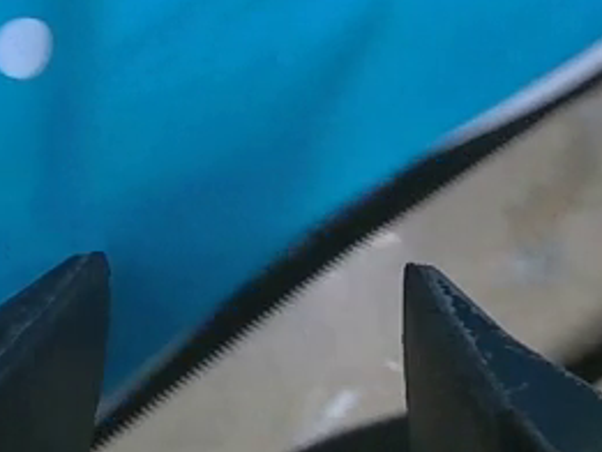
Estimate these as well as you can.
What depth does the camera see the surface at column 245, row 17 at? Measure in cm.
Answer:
17.6 centimeters
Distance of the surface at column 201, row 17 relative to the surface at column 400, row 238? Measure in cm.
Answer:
8.5 centimeters
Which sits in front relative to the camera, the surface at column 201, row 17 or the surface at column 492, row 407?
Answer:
the surface at column 492, row 407
